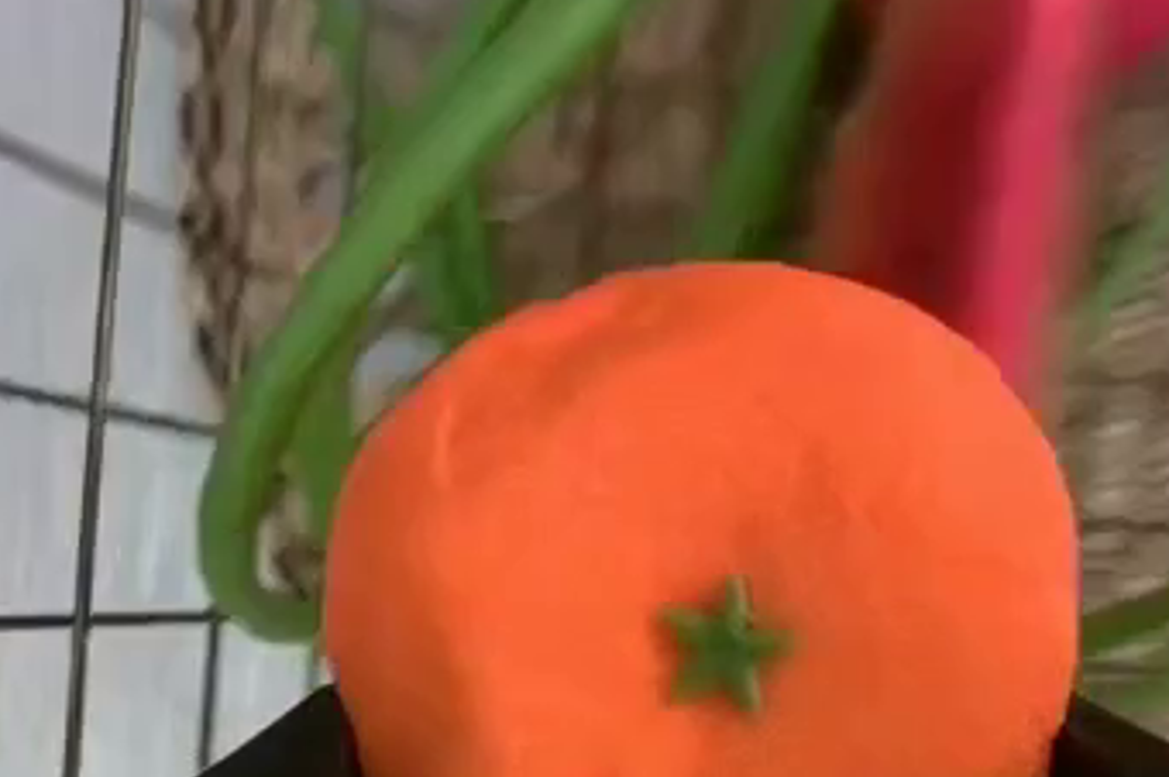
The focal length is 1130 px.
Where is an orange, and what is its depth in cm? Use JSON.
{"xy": [703, 641], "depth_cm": 8.7}
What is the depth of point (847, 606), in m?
0.087
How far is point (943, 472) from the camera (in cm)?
8.7
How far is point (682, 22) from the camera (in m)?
0.238
